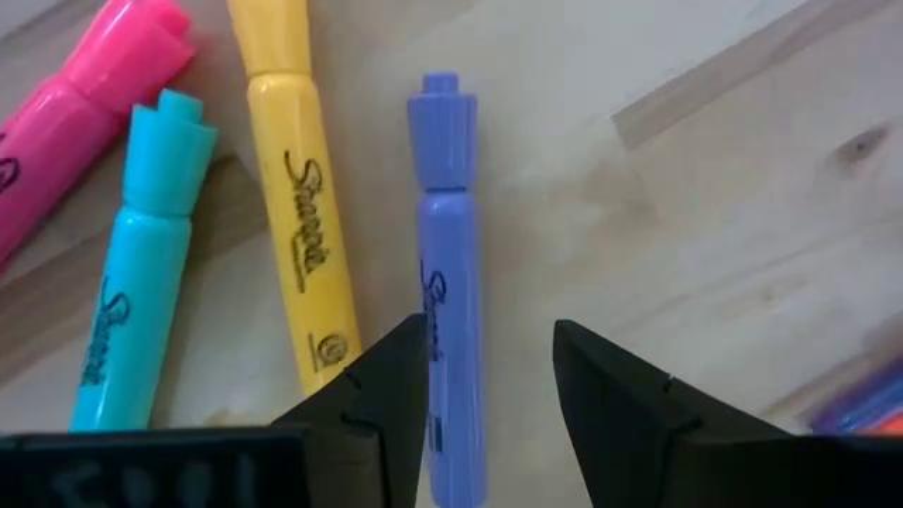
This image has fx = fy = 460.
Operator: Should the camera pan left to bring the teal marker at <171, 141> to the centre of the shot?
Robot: Yes
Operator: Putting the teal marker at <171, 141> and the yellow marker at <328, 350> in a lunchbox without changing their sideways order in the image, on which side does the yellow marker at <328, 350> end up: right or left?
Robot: Right
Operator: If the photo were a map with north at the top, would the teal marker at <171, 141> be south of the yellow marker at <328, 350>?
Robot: No
